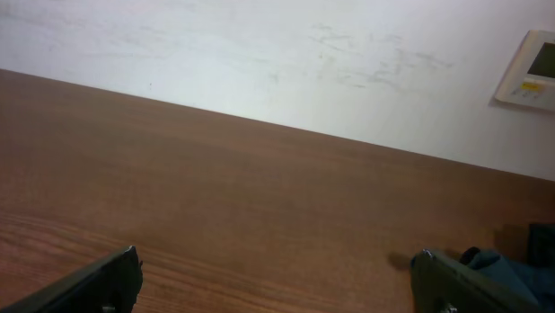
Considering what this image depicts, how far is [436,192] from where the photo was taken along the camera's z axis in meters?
0.51

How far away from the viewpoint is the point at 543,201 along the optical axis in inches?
21.56

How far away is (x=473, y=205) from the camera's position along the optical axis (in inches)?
19.39

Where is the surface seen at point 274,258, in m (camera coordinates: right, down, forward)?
(-0.003, 0.113, 0.324)

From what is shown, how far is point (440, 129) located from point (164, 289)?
60.0cm

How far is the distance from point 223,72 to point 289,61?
143 mm

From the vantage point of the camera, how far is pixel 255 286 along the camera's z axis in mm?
289

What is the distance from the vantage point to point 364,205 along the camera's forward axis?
0.44 meters

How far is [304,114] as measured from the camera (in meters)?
0.64

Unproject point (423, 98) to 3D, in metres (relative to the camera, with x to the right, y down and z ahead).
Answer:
(0.300, -0.119, 0.596)

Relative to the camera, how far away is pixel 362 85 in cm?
60.0

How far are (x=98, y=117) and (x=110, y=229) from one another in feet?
1.02

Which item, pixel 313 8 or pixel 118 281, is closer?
pixel 118 281

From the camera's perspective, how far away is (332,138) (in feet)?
2.08

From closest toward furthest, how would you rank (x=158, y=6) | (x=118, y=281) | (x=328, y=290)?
(x=118, y=281)
(x=328, y=290)
(x=158, y=6)

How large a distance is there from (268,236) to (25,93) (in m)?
0.59

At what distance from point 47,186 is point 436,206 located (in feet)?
1.84

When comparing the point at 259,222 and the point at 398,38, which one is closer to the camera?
the point at 259,222

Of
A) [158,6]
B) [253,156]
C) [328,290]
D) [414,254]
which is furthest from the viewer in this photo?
[158,6]

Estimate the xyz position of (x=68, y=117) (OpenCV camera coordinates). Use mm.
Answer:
(-380, -71, 524)

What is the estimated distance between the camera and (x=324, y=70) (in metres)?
0.59

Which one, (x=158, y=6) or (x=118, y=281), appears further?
(x=158, y=6)

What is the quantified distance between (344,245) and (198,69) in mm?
467
